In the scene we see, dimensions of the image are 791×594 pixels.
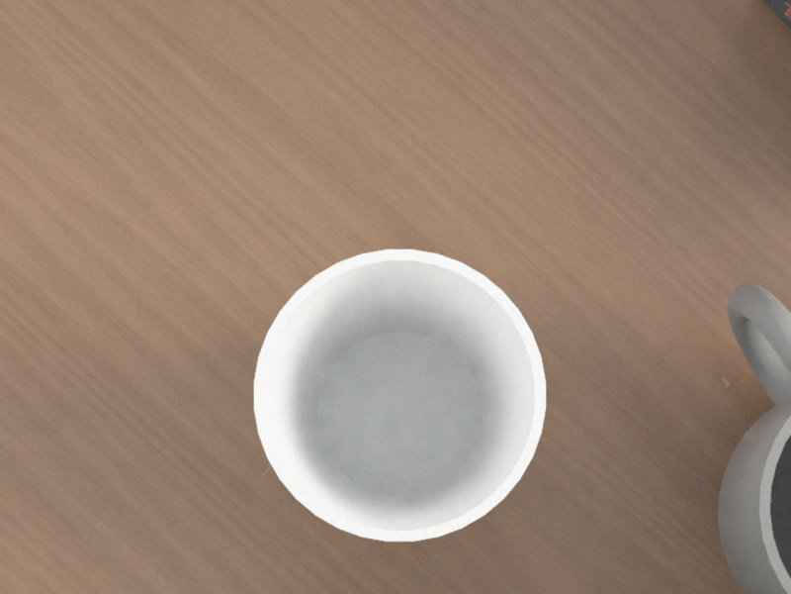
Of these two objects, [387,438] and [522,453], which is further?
[387,438]

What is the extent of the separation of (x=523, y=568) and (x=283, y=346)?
0.13 m

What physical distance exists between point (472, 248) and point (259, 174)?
0.07 m

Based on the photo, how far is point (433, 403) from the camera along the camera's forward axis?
969mm

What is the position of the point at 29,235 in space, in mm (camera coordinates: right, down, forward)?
(-116, -20, 977)

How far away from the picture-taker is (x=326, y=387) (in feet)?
3.18

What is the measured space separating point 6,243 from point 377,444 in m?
0.13

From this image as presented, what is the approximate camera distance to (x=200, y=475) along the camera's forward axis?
971mm

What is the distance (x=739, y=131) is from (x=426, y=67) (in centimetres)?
10.1

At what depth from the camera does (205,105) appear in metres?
0.98

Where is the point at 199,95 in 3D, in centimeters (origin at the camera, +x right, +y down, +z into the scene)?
(-6.2, -6.4, 98.1)

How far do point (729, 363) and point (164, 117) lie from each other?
19.5 centimetres

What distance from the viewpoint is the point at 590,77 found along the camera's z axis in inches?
38.66

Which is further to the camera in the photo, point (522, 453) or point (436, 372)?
point (436, 372)

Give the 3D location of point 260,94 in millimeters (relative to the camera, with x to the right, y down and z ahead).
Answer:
(-43, -64, 981)

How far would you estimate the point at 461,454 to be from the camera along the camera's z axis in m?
0.97

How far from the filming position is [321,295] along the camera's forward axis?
879mm

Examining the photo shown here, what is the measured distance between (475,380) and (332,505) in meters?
0.10

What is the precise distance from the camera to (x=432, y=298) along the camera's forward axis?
91.3 centimetres

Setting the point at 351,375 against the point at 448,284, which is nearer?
the point at 448,284

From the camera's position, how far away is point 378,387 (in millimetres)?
969
